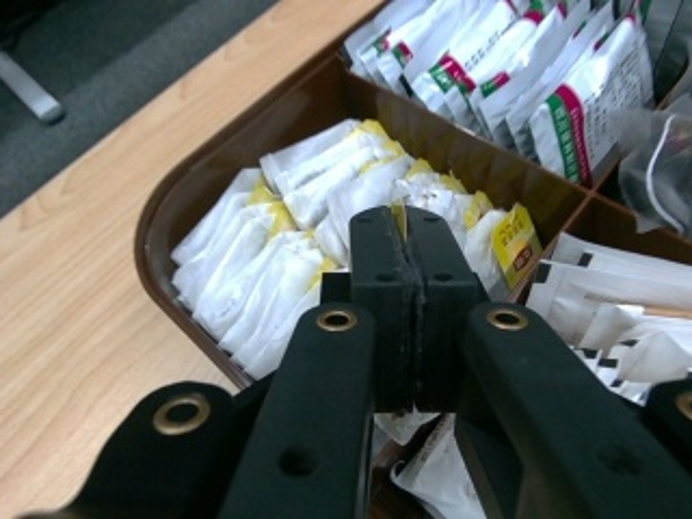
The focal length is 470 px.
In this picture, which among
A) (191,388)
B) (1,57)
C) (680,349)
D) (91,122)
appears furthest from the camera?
(1,57)

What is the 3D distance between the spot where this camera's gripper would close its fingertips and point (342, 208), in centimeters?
8.4

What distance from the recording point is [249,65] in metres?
0.31

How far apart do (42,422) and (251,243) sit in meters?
0.12

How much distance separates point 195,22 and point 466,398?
1833 mm

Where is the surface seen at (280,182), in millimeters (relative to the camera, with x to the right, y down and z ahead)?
(-29, -34, 210)

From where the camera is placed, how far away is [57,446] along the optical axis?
0.656 ft

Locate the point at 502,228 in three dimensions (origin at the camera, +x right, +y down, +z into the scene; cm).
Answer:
(6.0, -1.2, 17.8)

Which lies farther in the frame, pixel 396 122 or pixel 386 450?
pixel 396 122

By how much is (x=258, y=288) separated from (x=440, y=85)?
11.1 cm

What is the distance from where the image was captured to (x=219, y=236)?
0.629 ft

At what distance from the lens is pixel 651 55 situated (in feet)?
0.64

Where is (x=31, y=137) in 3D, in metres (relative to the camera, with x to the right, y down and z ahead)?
(-0.948, -0.369, 1.437)

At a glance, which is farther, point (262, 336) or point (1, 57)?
point (1, 57)

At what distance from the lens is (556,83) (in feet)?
0.56

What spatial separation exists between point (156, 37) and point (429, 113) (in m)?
1.72

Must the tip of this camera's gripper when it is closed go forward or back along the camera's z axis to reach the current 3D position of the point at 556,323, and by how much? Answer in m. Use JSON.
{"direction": "forward", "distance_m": 0.051}

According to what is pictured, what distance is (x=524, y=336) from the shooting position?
73 mm

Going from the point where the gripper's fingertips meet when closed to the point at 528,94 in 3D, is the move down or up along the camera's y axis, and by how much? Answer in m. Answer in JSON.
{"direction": "up", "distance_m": 0.063}

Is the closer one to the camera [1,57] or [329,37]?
[329,37]

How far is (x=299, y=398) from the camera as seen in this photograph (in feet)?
0.20

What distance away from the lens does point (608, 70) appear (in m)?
0.17

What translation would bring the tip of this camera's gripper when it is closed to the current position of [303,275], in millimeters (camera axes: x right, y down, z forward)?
(-30, 4, 74)

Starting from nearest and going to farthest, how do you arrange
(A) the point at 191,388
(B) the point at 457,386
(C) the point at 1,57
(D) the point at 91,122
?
1. (A) the point at 191,388
2. (B) the point at 457,386
3. (D) the point at 91,122
4. (C) the point at 1,57

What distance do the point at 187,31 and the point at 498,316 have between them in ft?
5.90

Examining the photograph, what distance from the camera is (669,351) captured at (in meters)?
0.13

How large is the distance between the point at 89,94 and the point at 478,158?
1.64m
